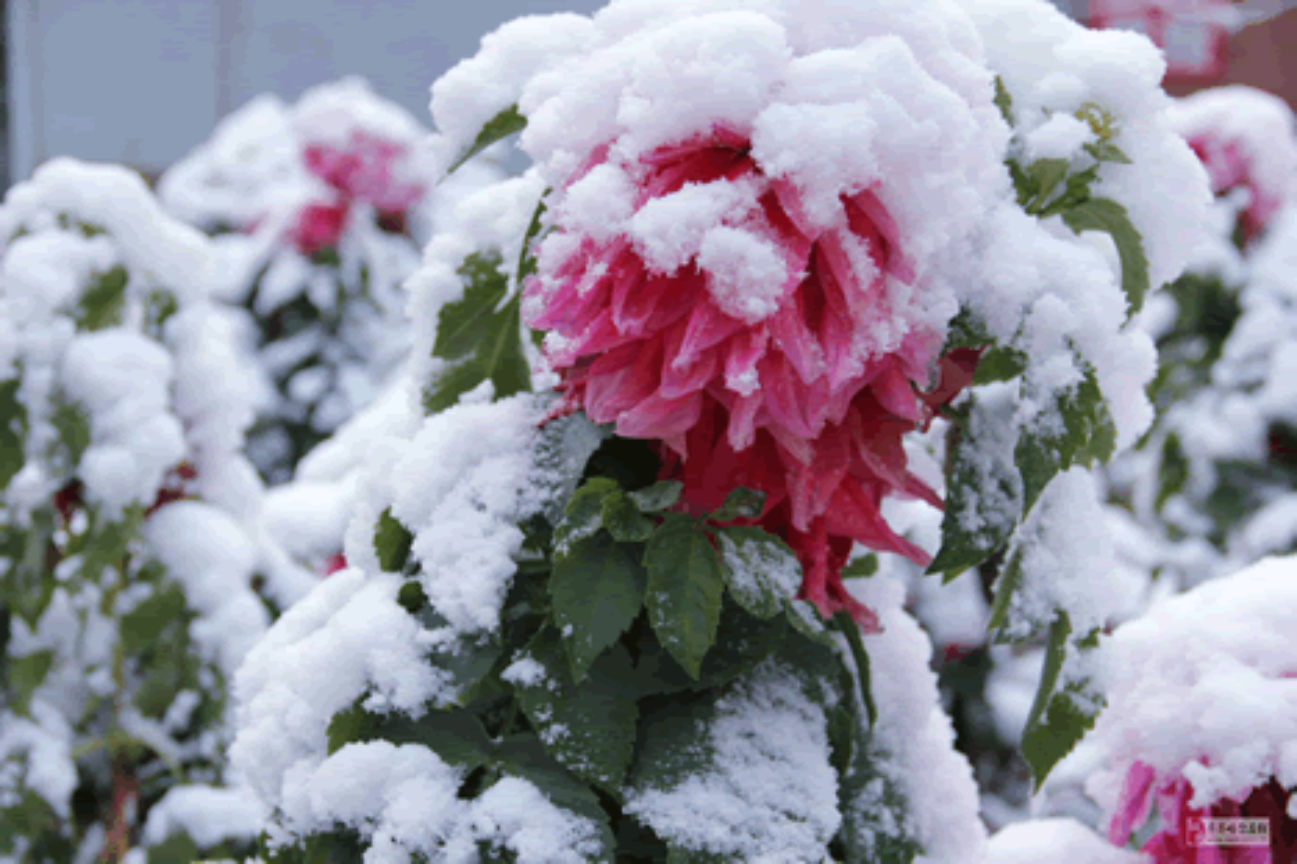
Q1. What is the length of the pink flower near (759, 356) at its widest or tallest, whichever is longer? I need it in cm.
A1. Approx. 16.4cm.

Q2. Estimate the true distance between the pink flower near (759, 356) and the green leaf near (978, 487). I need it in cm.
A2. Approx. 10.5cm.

